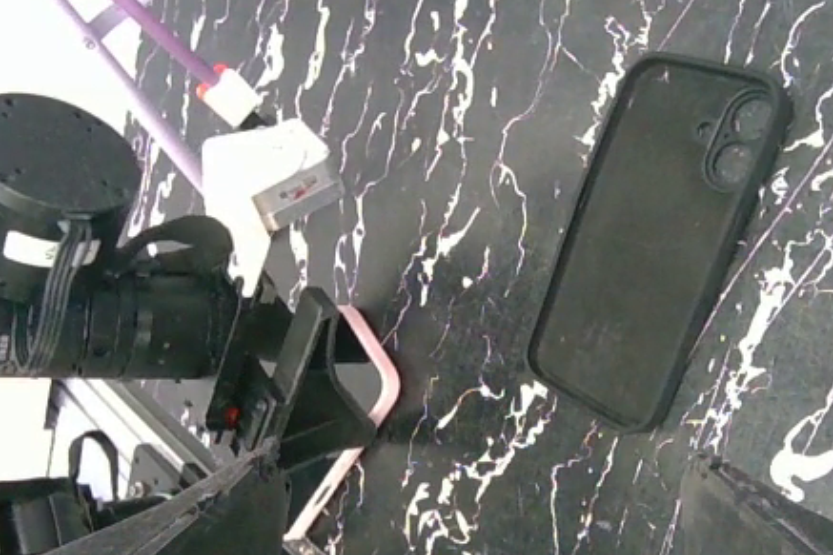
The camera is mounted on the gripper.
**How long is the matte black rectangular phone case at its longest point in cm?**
approximately 15 cm

